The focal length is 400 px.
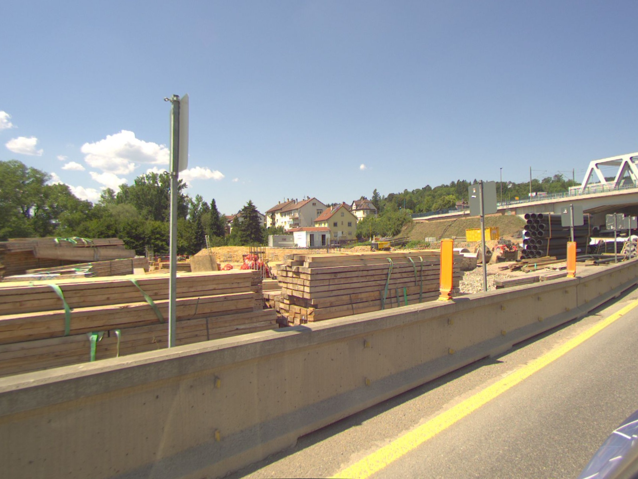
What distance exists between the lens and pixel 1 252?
408 inches

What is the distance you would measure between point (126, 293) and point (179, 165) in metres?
3.39

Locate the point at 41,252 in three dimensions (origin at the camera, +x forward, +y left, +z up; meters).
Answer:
(10.96, 7.82, -0.34)

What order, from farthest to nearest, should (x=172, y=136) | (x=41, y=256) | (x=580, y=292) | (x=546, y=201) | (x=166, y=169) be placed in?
(x=546, y=201)
(x=41, y=256)
(x=580, y=292)
(x=172, y=136)
(x=166, y=169)

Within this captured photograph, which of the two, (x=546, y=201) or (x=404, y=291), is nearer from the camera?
(x=404, y=291)

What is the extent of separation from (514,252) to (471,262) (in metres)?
5.34

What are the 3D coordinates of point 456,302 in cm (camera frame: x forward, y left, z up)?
(1057, -363, -160)

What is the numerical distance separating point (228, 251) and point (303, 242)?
31299 mm

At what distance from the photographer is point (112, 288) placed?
17.5 ft

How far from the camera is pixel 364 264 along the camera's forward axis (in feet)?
27.9

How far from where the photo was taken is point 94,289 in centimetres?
518

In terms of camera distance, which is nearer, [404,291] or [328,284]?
[328,284]

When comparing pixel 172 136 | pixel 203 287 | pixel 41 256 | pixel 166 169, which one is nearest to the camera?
pixel 166 169

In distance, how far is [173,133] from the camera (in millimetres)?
3057

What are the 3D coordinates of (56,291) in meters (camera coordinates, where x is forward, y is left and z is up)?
(4.90, 3.31, -0.62)

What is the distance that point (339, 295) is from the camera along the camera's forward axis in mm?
8106

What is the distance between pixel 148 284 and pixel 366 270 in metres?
4.58

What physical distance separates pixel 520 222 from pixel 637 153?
84.4ft

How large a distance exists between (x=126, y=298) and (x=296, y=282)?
11.4 ft

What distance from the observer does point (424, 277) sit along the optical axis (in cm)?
979

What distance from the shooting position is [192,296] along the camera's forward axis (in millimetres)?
5896

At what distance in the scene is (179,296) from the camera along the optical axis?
584cm
